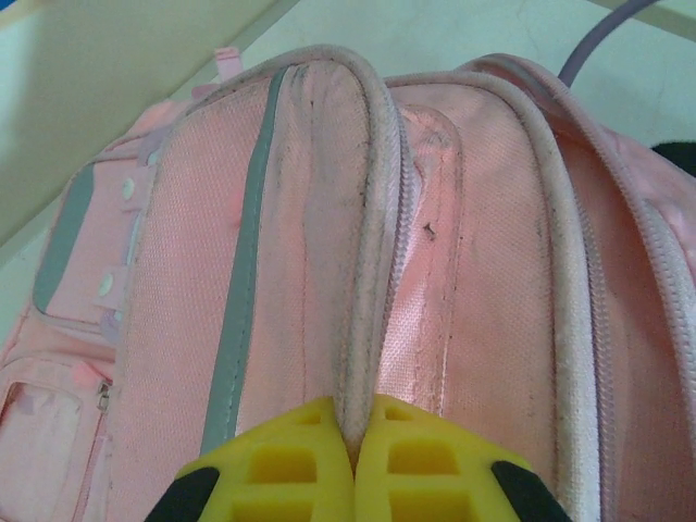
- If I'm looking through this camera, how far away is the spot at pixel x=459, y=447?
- approximately 0.069 meters
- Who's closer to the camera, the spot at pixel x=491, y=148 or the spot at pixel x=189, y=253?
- the spot at pixel x=491, y=148
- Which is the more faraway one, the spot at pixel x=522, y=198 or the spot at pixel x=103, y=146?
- the spot at pixel x=103, y=146
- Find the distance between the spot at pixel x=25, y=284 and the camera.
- approximately 0.361 meters
